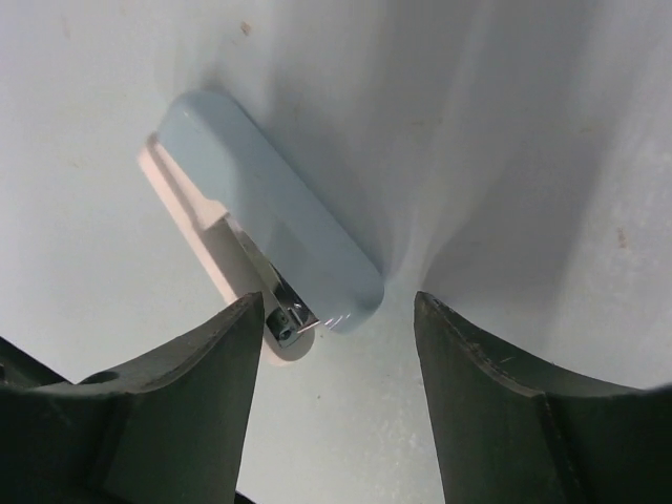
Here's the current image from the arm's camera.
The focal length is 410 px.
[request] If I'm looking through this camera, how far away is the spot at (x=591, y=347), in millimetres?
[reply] 133 millimetres
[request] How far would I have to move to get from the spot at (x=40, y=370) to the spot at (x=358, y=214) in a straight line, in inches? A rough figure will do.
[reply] 12 inches
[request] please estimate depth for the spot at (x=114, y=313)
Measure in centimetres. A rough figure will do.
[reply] 25 centimetres
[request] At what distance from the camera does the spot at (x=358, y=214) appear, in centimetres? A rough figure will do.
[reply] 16 centimetres
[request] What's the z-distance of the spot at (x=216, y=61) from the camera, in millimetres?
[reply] 163 millimetres
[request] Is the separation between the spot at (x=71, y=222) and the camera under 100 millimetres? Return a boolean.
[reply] False
